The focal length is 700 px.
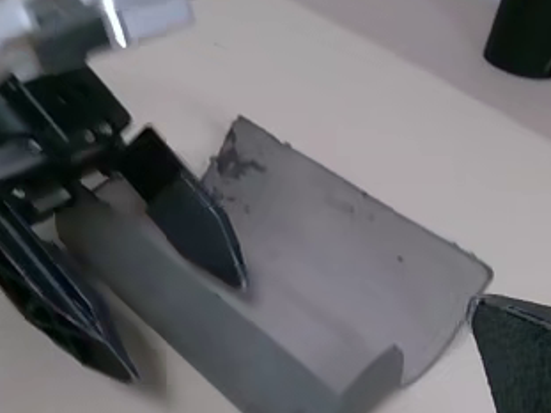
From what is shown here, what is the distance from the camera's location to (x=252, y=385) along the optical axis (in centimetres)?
24.4

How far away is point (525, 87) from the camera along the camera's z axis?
552mm

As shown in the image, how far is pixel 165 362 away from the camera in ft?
0.86

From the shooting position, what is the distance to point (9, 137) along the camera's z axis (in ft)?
0.77

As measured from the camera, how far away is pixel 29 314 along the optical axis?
0.23 metres

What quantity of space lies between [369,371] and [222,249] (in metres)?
0.08

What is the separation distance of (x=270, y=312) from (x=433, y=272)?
0.07 meters

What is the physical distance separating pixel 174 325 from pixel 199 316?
0.01m

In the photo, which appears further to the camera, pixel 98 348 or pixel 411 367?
pixel 411 367

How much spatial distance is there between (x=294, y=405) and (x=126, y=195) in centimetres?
11.9

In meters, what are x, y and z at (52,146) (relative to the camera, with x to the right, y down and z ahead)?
(-0.077, -0.021, 0.240)

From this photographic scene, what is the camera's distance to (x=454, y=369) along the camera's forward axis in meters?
0.29

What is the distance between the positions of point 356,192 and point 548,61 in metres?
0.31

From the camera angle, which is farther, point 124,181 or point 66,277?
point 124,181

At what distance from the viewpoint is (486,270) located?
287 millimetres

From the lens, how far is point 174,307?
0.858ft

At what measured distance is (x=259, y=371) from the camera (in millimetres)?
241

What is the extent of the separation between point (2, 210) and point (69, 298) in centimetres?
3.9

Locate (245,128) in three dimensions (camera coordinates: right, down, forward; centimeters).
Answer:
(-1.5, -3.8, 35.4)

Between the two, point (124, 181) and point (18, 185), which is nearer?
point (18, 185)

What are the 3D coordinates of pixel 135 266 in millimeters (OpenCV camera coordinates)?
(-54, 23, 268)
